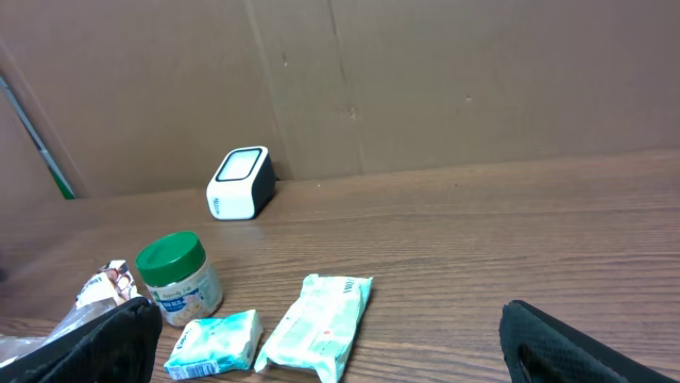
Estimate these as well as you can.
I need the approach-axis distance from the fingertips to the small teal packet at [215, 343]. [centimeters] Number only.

15

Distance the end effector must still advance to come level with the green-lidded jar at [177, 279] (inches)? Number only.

8

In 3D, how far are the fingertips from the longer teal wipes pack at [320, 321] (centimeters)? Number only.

23

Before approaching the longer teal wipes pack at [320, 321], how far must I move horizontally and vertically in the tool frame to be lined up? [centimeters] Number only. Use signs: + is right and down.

[-2, 17]

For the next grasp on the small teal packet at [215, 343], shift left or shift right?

left

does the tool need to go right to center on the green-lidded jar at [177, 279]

No.

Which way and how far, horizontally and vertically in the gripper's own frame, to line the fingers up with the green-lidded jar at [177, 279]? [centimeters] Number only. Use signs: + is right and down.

[-16, 16]

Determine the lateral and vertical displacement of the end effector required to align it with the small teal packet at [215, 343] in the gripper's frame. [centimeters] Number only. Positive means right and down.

[-11, 18]

